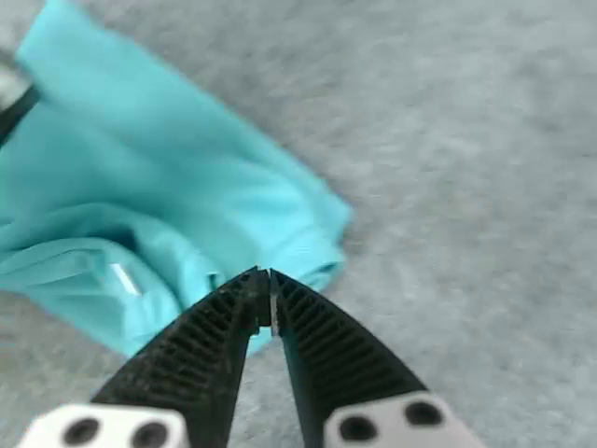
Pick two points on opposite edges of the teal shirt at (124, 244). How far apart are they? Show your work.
True span ~ 14.5 cm
Opposite edges: (75, 325), (214, 99)
Span in the image = sqrt((214 - 75)**2 + (325 - 99)**2) = 265 px
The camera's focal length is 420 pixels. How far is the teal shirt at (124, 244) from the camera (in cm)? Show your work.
Distance = focal length * true span / span in the image = 420 * 14.5 / 265 = 23.0 cm
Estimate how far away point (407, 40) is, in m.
0.213
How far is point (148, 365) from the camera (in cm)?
9.1
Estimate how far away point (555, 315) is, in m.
0.259
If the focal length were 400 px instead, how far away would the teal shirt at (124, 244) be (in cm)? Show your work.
Distance = focal length * true span / span in the image = 400 * 14.5 / 265 = 21.9 cm
